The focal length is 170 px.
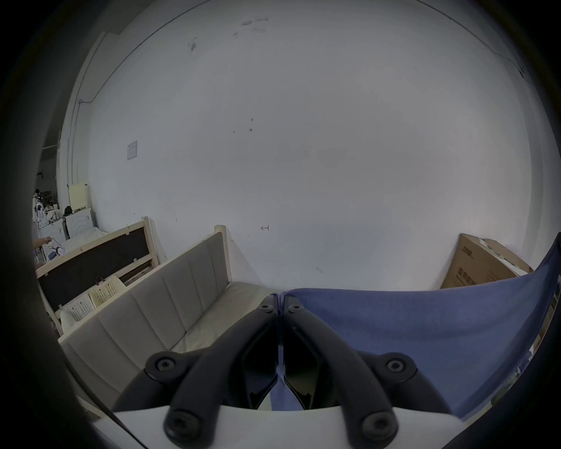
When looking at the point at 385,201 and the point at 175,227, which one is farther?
the point at 175,227

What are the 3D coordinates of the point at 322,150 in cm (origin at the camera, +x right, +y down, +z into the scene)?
(20.0, -35.9, 73.3)

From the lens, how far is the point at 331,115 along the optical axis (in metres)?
0.666

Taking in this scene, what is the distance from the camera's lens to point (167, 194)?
1034mm

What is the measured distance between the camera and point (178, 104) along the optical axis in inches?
31.98

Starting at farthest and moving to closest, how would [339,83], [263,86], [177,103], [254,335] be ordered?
[177,103], [263,86], [339,83], [254,335]

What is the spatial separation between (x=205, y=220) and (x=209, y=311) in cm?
56.4

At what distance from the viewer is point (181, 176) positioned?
0.960 meters

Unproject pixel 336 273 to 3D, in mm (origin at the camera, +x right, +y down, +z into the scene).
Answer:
(321, 282, 903)

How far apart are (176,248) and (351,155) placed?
1380 millimetres

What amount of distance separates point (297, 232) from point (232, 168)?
19.92 inches

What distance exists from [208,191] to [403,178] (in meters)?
1.097

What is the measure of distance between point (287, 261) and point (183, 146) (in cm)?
100.4

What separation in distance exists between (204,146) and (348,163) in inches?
32.42

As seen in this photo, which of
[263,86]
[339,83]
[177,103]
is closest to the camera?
[339,83]

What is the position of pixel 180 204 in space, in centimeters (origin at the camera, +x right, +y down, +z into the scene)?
(-70.6, -14.7, 102.5)

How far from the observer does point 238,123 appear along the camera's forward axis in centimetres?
78.0

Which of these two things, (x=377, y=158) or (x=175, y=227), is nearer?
(x=377, y=158)

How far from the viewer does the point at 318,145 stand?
2.396 ft

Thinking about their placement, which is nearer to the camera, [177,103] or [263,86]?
[263,86]

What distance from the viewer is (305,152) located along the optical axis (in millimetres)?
756

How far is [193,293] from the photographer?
70.1cm

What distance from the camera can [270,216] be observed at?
35.28 inches
